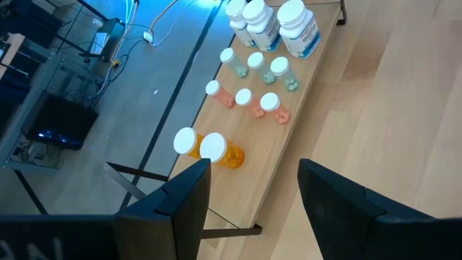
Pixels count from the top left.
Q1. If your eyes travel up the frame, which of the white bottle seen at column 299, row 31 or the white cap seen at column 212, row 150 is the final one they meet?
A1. the white bottle

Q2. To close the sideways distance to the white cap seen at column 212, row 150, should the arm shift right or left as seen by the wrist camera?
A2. left

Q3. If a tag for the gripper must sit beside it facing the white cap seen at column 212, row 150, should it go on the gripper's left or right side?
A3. left

